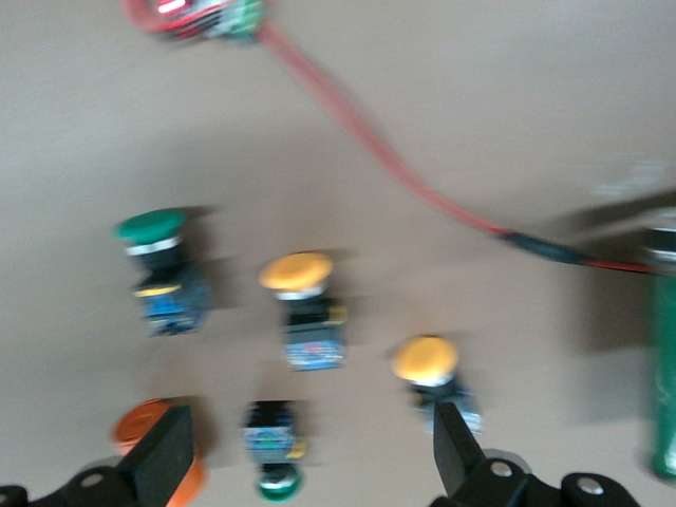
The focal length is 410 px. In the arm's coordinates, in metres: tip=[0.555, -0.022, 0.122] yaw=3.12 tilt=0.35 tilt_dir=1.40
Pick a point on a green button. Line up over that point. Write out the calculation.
Green button: at (155, 226)
Where the gripper would land: (335, 269)
Offset right in the image ~ -0.108 m
Offset up in the image ~ 0.041 m
Image right, in the arm's axes = (cos(yaw), sin(yaw)) = (cos(3.12), sin(3.12)) = (-1.000, 0.022)
Image up, in the arm's axes = (-sin(yaw), cos(yaw)) = (-0.022, -1.000)
Move = offset right * image right + offset up * image up = -0.108 * (-1.000, 0.022) + 0.041 * (-0.022, -1.000) = (0.107, -0.043) m
Goal = tip + move = (0.555, -0.022) + (0.107, -0.043) = (0.662, -0.065) m
Length of the move = sqrt(0.107**2 + (-0.043)**2) = 0.115 m
Lined up to begin with (within 0.02 m)? 0.115 >= 0.02, so no
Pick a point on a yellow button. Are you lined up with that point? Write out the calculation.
Yellow button: at (297, 271)
Where the gripper would land: (335, 269)
Offset right in the image ~ -0.023 m
Offset up in the image ~ 0.010 m
Image right, in the arm's axes = (cos(yaw), sin(yaw)) = (cos(3.12), sin(3.12)) = (-1.000, 0.022)
Image up, in the arm's axes = (-sin(yaw), cos(yaw)) = (-0.022, -1.000)
Move = offset right * image right + offset up * image up = -0.023 * (-1.000, 0.022) + 0.010 * (-0.022, -1.000) = (0.023, -0.011) m
Goal = tip + move = (0.555, -0.022) + (0.023, -0.011) = (0.578, -0.033) m
Length of the move = sqrt(0.023**2 + (-0.011)**2) = 0.025 m
Lined up (within 0.02 m)? 0.025 >= 0.02, so no
